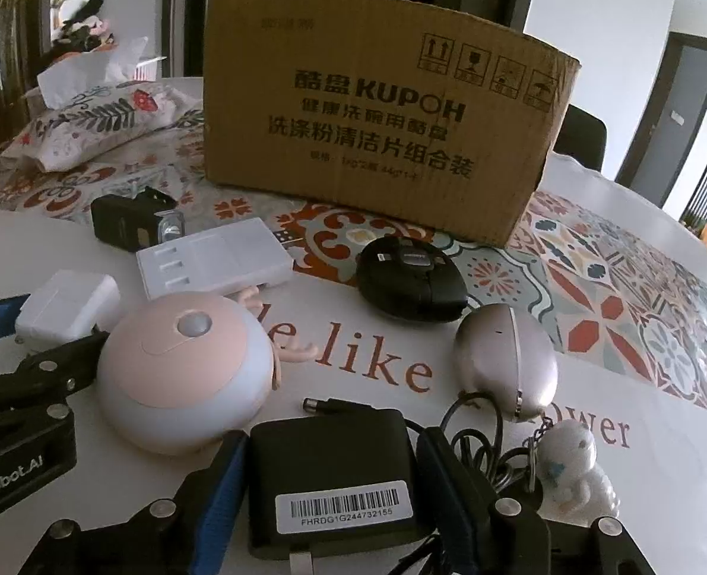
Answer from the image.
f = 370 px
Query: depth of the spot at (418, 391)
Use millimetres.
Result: About 156 mm from the camera.
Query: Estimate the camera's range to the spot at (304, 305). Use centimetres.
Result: The depth is 18.5 cm.
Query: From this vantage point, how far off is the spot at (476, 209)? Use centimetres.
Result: The spot at (476, 209) sits about 23.4 cm away.
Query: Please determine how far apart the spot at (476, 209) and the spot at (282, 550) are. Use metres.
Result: Approximately 0.222 m.
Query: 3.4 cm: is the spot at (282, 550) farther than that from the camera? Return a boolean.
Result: true
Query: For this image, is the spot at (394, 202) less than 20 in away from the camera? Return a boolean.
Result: true
